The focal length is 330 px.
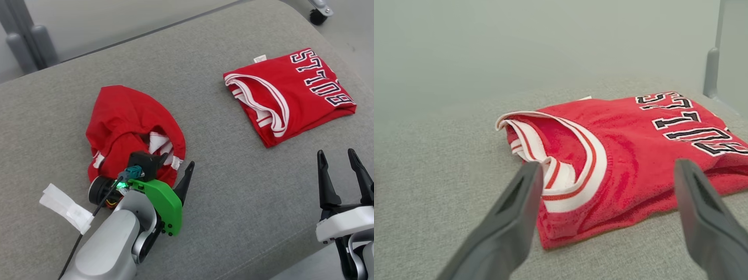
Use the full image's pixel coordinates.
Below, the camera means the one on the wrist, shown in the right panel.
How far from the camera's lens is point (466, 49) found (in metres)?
0.769

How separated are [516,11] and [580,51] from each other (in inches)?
7.27

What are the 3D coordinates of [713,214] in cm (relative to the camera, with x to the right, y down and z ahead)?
(3.9, 1.9, 7.9)

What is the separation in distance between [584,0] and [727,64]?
45.79 inches

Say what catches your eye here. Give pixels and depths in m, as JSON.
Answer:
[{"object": "folded red jersey", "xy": [636, 159], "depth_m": 0.264}]

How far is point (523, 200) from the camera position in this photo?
0.299ft

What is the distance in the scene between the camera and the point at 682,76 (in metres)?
0.972

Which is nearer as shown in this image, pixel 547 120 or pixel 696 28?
pixel 547 120

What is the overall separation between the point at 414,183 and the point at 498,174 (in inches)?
3.10

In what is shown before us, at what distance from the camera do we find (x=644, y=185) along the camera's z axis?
0.245 m

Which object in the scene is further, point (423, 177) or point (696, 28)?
point (696, 28)

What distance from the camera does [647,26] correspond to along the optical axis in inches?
34.13

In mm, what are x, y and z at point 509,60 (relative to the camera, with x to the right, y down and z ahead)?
(-123, -191, 806)

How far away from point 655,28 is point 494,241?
0.904 metres

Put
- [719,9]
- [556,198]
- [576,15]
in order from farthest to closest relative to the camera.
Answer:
[719,9], [576,15], [556,198]

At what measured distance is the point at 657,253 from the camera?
226 mm

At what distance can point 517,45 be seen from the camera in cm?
79.6

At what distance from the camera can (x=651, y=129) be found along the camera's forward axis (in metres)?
0.301
